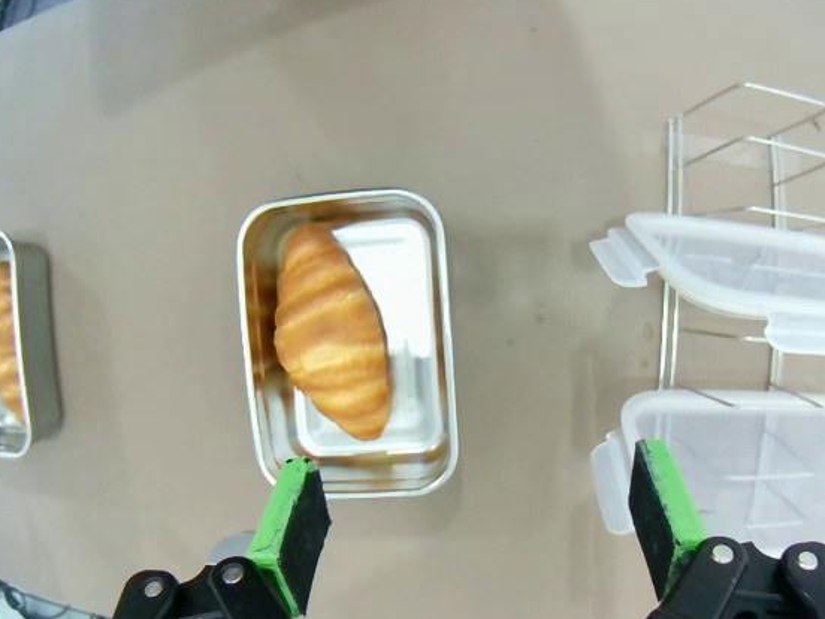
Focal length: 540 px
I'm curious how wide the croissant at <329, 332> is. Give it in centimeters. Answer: 6.9cm.
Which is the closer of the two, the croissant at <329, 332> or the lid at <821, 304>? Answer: The lid.
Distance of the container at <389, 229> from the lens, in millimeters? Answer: 363mm.
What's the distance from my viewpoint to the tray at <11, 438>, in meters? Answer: 0.374m.
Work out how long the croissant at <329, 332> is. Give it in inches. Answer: 5.2in.
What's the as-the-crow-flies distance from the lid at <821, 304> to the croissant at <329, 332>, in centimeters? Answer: 26.7cm.
